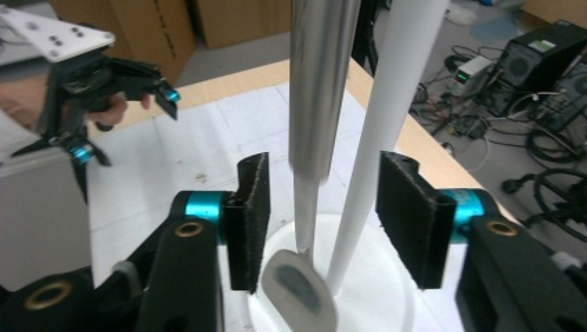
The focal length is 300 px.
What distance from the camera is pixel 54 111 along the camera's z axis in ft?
1.032

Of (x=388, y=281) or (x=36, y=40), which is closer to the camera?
(x=36, y=40)

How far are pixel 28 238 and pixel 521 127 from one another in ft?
7.277

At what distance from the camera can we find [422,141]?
56.0 centimetres

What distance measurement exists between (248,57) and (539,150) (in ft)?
5.213

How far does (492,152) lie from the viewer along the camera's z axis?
1419mm

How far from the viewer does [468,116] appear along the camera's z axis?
1491 millimetres

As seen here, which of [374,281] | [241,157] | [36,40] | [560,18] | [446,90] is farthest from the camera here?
[560,18]

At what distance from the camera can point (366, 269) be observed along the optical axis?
0.391 m

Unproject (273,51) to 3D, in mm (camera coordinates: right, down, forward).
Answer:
(-124, -708, 1871)

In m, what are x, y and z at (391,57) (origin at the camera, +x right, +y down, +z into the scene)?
(0.038, -0.042, 0.116)

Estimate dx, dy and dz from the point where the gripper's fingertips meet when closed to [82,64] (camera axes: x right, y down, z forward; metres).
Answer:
(-0.223, -0.110, 0.191)

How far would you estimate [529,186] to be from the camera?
1298 mm

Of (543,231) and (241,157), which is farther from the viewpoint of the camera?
(543,231)

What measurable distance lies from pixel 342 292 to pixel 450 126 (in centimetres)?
139.8

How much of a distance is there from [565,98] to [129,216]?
1771 mm

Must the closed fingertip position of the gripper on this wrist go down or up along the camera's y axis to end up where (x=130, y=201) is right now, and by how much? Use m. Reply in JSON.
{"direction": "down", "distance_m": 0.049}

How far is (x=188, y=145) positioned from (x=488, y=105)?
1.567 meters

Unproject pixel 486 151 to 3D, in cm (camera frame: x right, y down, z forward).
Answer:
(91.9, -6.7, 142.3)

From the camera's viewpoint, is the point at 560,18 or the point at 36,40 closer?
the point at 36,40

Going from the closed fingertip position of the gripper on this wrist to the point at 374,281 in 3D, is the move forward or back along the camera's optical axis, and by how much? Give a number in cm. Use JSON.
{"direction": "forward", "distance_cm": 26.9}

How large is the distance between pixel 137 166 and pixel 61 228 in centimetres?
90.4

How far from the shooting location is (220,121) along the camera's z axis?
0.573 meters

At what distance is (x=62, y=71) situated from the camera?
30.1 centimetres

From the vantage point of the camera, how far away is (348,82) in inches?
26.97

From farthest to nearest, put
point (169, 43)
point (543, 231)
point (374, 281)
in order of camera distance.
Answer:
point (169, 43)
point (543, 231)
point (374, 281)

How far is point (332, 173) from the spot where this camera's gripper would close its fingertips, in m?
0.391
